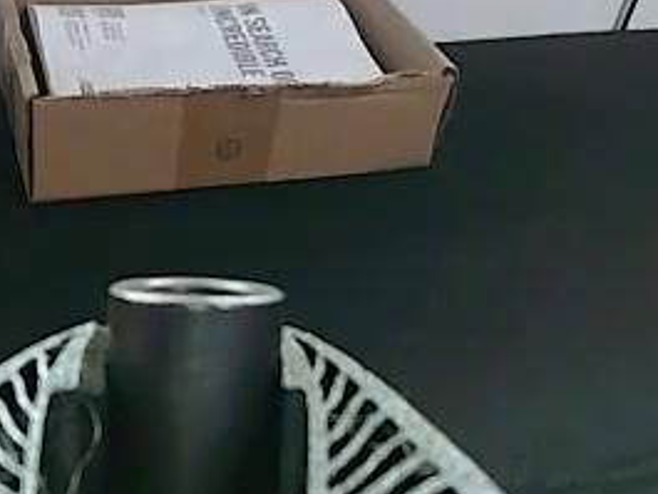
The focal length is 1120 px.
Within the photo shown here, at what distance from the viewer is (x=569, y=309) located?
463mm

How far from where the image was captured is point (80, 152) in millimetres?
460

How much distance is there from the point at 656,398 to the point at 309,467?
342 mm

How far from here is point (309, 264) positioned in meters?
0.464

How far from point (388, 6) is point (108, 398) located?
43.0 cm

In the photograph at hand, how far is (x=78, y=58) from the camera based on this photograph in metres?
0.487

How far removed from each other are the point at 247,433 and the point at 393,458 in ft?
0.067

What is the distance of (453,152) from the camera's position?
1.786ft

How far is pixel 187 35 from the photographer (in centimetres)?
51.6

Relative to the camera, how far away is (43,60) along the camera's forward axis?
1.585 feet

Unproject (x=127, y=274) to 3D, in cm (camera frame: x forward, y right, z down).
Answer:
(44.5, -8.0, 1.1)

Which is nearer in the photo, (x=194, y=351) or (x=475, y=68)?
(x=194, y=351)

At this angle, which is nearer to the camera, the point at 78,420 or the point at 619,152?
the point at 78,420

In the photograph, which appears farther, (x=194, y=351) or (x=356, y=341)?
(x=356, y=341)

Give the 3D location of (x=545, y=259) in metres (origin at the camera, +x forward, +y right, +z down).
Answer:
(0.488, 0.091, 0.005)

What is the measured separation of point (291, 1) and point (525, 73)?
0.460 ft

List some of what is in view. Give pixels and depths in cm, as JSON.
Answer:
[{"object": "dark cylindrical sleeve", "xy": [189, 460], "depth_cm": 12.2}]

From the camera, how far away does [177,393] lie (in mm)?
121
